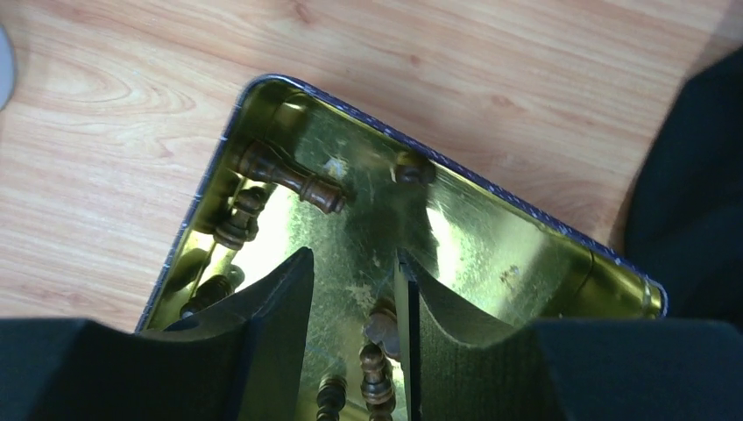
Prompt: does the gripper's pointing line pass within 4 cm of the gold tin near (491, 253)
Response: No

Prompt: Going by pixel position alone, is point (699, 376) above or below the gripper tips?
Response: In the shot, point (699, 376) is below the gripper tips.

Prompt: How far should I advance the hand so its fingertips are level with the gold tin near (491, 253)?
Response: The gold tin near (491, 253): 2.0 cm.

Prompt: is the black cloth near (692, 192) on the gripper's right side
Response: Yes

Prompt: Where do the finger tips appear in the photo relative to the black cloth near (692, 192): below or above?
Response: In the photo, the finger tips are below the black cloth near (692, 192).

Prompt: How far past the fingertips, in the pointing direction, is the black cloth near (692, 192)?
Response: Approximately 3.0 cm.

